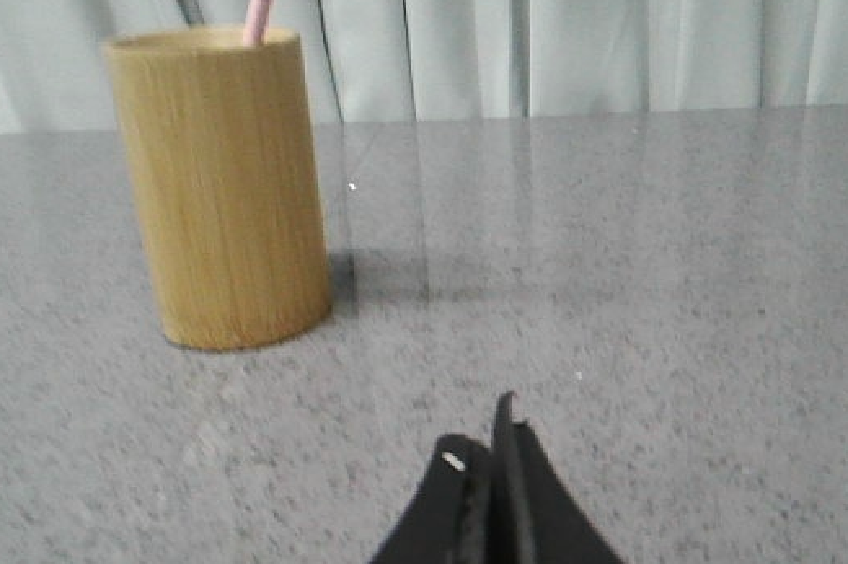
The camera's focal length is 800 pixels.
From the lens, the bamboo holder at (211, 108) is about 0.322 meters away.
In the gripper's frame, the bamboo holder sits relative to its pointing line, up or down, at 0.019 meters up.
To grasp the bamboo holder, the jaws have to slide left.
